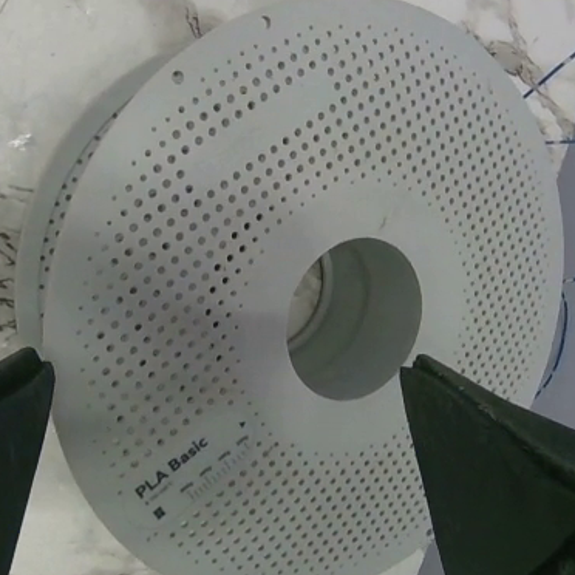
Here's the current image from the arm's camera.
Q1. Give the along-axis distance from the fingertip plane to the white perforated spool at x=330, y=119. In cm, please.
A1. 7.2cm.

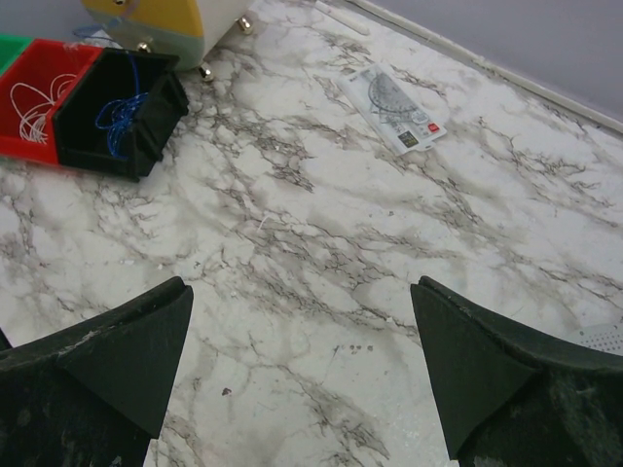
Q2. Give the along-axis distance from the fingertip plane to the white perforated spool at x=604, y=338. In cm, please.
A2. 8.7cm.

